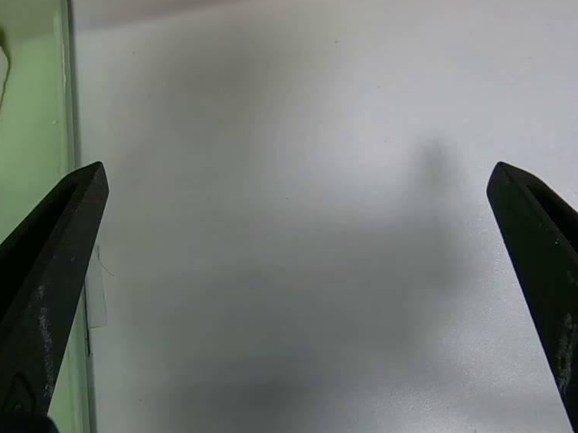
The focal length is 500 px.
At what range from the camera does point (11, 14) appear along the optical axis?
0.659ft

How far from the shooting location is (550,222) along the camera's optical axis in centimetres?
10.4

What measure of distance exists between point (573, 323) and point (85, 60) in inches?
7.46

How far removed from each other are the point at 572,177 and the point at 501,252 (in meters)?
0.034

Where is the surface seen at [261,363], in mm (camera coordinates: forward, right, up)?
(173, -10, -51)

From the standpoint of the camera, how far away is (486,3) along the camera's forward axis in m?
0.183

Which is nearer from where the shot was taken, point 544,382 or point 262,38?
point 544,382

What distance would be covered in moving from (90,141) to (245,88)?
65mm

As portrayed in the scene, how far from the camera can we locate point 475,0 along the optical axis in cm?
18.4

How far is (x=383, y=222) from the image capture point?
17.5cm

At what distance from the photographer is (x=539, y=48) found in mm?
178

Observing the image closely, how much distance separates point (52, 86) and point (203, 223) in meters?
0.086

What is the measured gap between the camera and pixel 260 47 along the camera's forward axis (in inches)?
7.47

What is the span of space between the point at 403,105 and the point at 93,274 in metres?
0.130

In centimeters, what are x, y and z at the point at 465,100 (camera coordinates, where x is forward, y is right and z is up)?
(17.8, 6.1, 4.1)

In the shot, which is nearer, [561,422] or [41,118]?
[561,422]

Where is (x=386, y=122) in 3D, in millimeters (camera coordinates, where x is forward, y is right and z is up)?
(180, 35, 34)

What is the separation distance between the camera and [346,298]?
17.3 cm

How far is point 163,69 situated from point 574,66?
14.9 centimetres

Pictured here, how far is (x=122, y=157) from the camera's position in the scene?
190mm

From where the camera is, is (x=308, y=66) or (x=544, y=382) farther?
(x=308, y=66)
